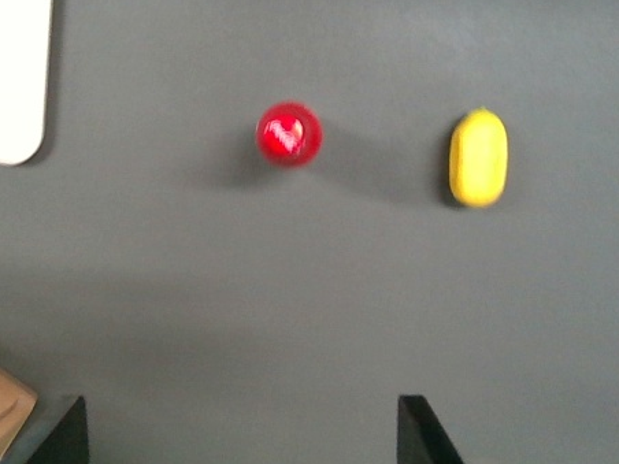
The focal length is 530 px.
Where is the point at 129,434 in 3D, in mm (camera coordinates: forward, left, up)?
(557, 195, -219)

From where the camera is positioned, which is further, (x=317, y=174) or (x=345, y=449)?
(x=345, y=449)

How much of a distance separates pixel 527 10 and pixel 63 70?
442 millimetres

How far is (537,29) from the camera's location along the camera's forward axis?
496 millimetres

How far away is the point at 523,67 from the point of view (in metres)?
0.501

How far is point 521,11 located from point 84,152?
1.428 feet

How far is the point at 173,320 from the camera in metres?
0.537

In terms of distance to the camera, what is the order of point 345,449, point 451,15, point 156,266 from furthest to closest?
1. point 345,449
2. point 156,266
3. point 451,15

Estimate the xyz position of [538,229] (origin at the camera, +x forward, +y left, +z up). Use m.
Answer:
(0.525, -0.220, 0.003)

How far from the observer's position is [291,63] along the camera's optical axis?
1.632 feet

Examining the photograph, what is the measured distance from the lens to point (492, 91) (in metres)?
0.504

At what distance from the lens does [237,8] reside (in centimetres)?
48.9

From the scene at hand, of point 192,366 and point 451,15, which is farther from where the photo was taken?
point 192,366

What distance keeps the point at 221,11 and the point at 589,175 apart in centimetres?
38.2

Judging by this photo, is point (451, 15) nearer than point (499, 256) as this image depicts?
Yes

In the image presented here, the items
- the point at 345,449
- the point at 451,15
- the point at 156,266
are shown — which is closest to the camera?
the point at 451,15

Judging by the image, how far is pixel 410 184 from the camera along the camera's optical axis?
1.696ft

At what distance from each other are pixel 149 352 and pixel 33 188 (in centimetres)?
20.7

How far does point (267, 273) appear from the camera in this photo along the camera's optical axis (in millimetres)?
530

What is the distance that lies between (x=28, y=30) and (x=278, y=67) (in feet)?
0.810

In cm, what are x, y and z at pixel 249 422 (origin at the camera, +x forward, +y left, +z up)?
(55.6, 6.4, -20.1)

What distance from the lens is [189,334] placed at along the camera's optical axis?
21.24 inches

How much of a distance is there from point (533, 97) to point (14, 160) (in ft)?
1.668
